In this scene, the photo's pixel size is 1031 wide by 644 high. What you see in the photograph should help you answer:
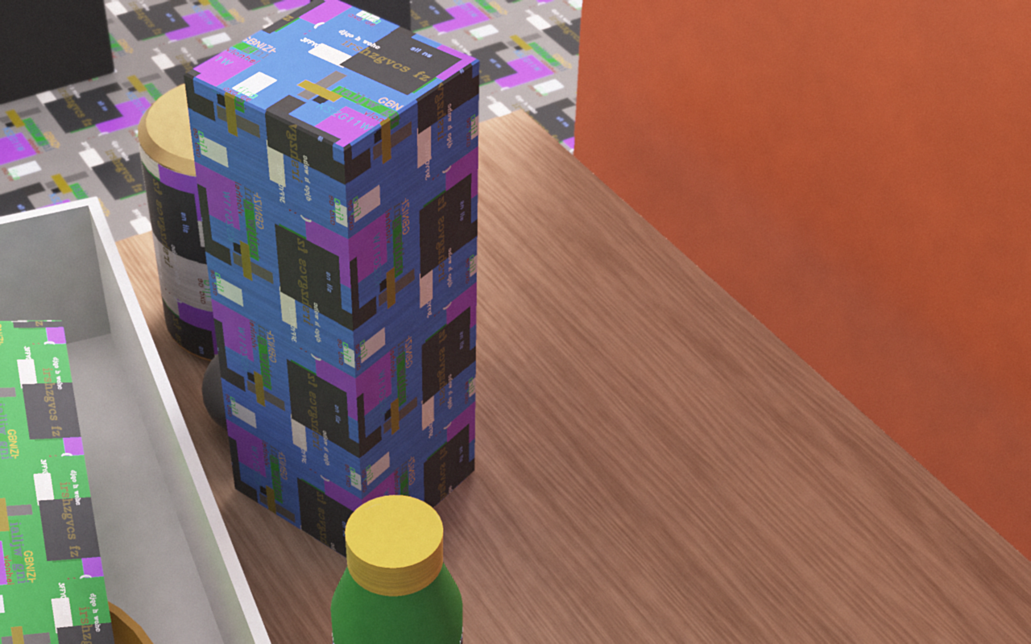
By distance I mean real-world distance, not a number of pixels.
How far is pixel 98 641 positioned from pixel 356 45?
0.728ft

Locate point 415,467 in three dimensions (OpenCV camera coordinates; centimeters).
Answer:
(-3.9, 5.7, 64.4)

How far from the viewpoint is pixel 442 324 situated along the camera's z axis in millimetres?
615

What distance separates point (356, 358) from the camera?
0.575 m

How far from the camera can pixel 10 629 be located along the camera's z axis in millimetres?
553

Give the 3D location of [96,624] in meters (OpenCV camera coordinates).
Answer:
(-0.144, 0.104, 0.565)

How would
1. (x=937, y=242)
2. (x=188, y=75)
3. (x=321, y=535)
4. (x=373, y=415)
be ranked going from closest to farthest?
(x=188, y=75) < (x=373, y=415) < (x=321, y=535) < (x=937, y=242)

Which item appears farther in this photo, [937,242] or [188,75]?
[937,242]

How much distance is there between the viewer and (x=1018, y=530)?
73.0cm

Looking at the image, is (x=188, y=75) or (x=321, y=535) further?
(x=321, y=535)

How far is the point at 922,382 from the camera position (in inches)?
29.63

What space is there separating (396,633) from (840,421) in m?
0.279

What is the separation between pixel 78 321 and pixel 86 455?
0.247 feet

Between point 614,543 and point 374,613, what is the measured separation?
0.173 m

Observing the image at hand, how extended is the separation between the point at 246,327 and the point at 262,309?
16 mm

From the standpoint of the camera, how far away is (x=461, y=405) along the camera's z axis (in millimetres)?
655

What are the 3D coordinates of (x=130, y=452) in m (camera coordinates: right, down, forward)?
(-0.161, 0.055, 0.688)

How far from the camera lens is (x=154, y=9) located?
9.007ft

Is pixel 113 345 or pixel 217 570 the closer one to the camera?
pixel 217 570

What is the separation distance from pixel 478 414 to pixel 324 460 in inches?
4.33

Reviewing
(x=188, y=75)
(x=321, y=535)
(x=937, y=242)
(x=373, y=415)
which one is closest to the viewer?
(x=188, y=75)

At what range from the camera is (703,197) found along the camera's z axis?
0.857m

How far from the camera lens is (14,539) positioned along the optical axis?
1.880 feet
